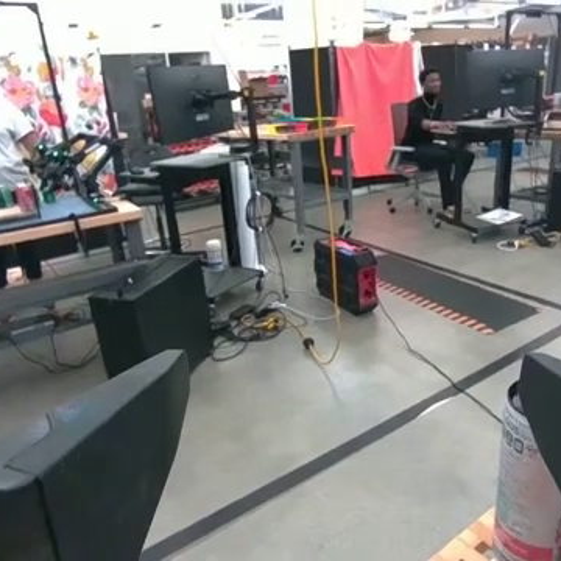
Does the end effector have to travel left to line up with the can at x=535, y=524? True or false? false
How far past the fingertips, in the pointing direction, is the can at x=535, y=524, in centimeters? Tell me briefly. 17.8 centimetres in the pointing direction.
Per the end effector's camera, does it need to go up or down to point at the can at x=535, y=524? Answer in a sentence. The gripper should go down.
